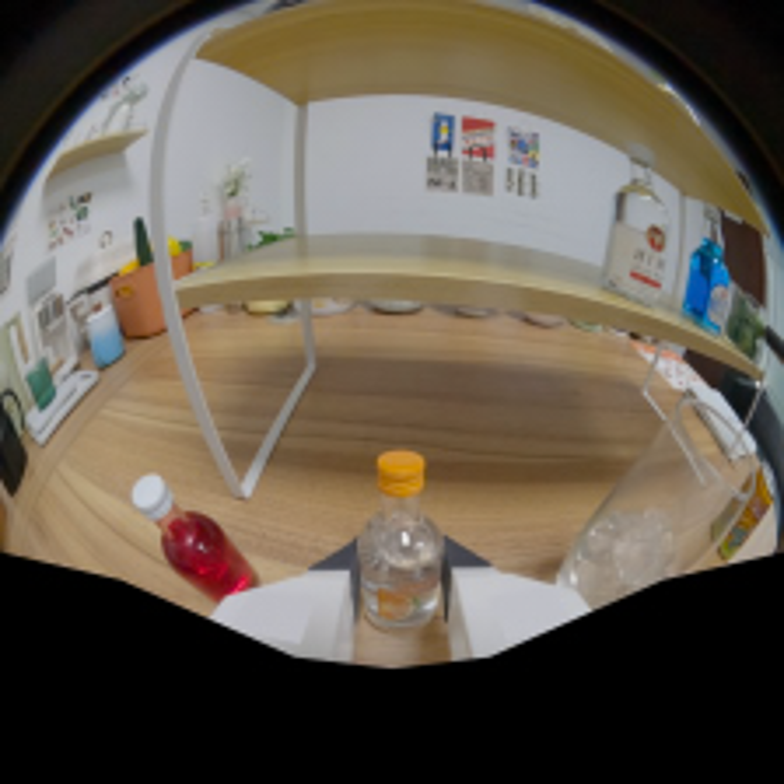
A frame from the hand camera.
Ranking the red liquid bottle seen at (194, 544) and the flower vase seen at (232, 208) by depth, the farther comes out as the flower vase.
